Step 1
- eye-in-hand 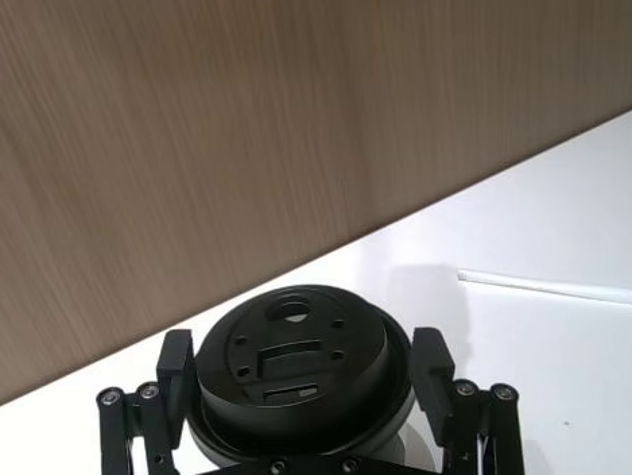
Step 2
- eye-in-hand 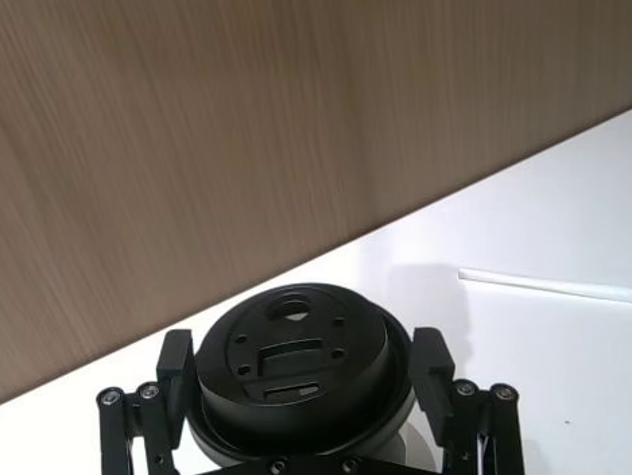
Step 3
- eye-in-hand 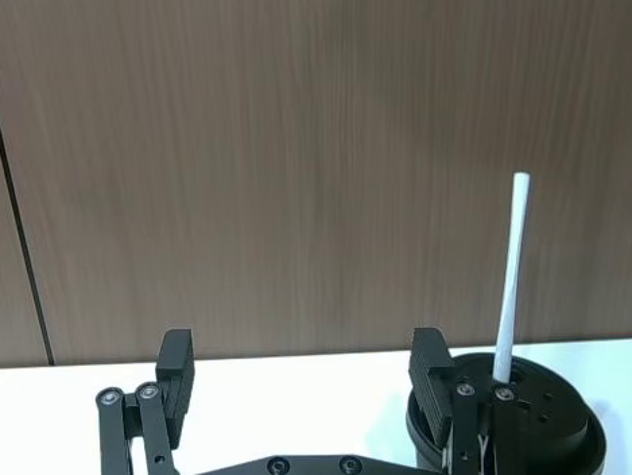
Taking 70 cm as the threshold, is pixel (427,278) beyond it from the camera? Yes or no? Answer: no
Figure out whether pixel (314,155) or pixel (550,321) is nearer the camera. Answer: pixel (314,155)
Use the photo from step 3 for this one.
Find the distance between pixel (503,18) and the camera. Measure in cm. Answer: 38.2 cm
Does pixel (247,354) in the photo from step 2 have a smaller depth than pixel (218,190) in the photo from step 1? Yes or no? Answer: yes
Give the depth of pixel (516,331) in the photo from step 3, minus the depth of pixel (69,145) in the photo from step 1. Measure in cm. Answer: 16.9 cm
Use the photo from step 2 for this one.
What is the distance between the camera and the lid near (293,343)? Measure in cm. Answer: 17.0 cm
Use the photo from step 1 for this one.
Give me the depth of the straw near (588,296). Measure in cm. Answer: 33.8 cm
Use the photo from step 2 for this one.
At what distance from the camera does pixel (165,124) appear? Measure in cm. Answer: 34.1 cm
